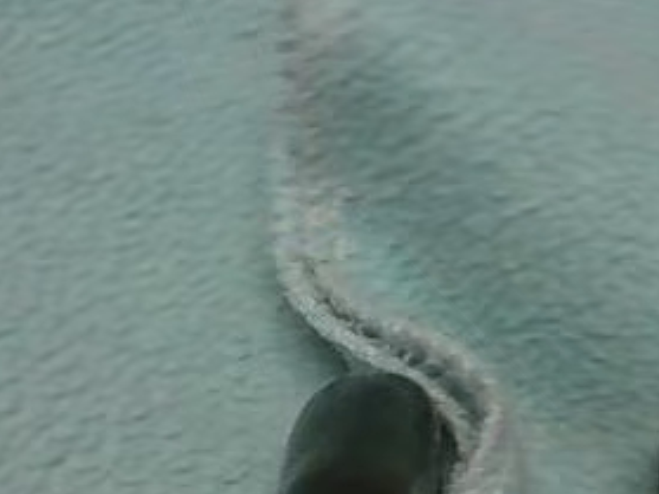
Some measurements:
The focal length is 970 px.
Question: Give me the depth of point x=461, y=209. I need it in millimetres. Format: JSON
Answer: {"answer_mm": 105}

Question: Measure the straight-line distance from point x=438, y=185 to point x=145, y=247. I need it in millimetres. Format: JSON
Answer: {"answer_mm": 32}

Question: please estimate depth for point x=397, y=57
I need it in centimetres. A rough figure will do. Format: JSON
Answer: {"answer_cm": 12}

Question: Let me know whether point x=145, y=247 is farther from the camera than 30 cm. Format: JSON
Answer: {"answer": false}

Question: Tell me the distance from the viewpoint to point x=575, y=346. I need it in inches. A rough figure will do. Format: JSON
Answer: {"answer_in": 4}

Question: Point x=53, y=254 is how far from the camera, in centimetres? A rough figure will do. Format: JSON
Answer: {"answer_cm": 11}

